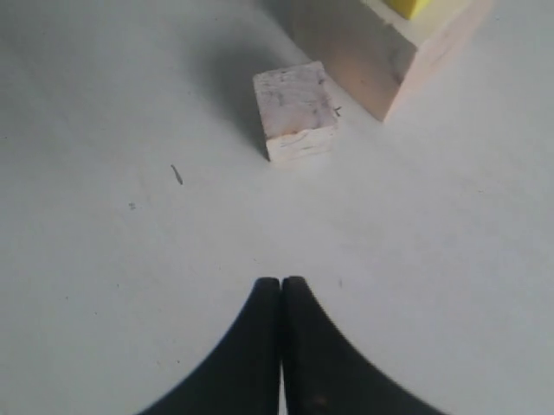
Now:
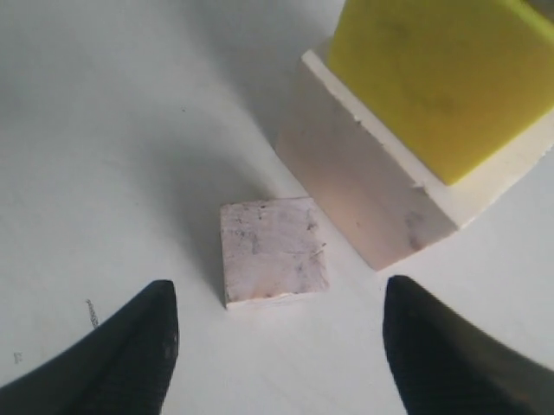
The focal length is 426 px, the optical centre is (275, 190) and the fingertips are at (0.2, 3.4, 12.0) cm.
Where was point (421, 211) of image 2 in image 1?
[395, 45]
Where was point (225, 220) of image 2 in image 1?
[257, 86]
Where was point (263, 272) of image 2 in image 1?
[288, 117]
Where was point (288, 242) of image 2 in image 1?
[305, 95]
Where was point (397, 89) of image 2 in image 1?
out of view
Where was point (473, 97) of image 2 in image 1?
out of view
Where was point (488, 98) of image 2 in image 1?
out of view
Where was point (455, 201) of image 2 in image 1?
[415, 30]
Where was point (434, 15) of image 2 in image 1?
out of view
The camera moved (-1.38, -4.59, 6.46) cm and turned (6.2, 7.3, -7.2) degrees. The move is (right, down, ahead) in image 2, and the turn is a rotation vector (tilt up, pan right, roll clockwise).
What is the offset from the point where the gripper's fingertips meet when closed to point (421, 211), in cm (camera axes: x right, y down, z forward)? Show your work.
Match in image 1: (395, 45)
Lens distortion: small
Without the rotation = (395, 45) rotated by (-6.2, -7.3, 7.2) degrees = (349, 110)
Parallax in y = 110 − 211 = -101 px
Pixels from centre = 110 − 190 = -80 px
Depth = (focal length × move down − pixels from centre × move ahead) / parallax = (426 × (-4.59) − (-80) × 6.46) / (-101) = (-1955.34 − (-516.8)) / (-101) = -1438.54 / (-101) = 14.2 cm
Right of the camera = (x − centre x) × depth / focal length = (421 − 275) × 14.2 / 426 = 4.9 cm
Down from the camera = (y − centre y) × depth / focal length = (211 − 190) × 14.2 / 426 = 0.7 cm
From the fingertips = (right, down, depth) − fingertips = (4.9, 0.7, 14.2) − (0.2, 3.4, 12.0) = (4.7, -2.7, 2.2) cm
If I closed now, would that point be between the fingertips? no
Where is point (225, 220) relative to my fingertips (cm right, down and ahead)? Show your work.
Match in image 1: (257, 86)
Lens distortion: small
Without the rotation = (257, 86) rotated by (-6.2, -7.3, 7.2) degrees = (213, 128)
Parallax in y = 128 − 220 = -92 px
Pixels from centre = 128 − 190 = -62 px
Depth = (focal length × move down − pixels from centre × move ahead) / parallax = (426 × (-4.59) − (-62) × 6.46) / (-92) = (-1955.34 − (-400.52)) / (-92) = -1554.82 / (-92) = 16.9 cm
Right of the camera = (x − centre x) × depth / focal length = (225 − 275) × 16.9 / 426 = -2.0 cm
Down from the camera = (y − centre y) × depth / focal length = (220 − 190) × 16.9 / 426 = 1.2 cm
From the fingertips = (right, down, depth) − fingertips = (-2.0, 1.2, 16.9) − (0.2, 3.4, 12.0) = (-2.2, -2.2, 4.9) cm
If I closed now, would that point be between the fingertips? no
